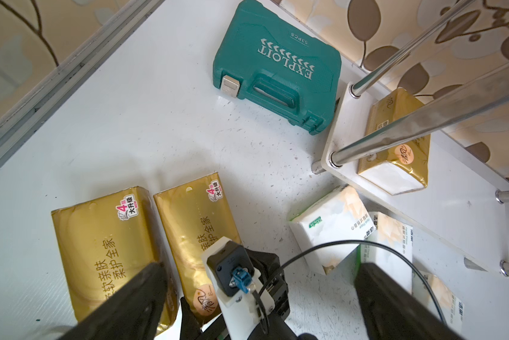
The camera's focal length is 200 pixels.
**Rotate the picture 90 degrees clockwise: which edge, top or bottom, is the gold tissue pack @ (107, 247) now closer to?**
top

**Is it false that the gold tissue pack @ (107, 247) sits right of the photo's centre?**
yes

